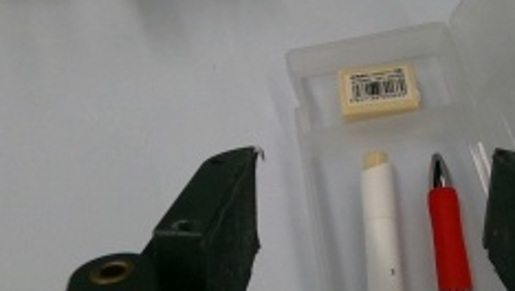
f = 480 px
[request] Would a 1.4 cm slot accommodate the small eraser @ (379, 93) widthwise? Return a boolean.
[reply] False
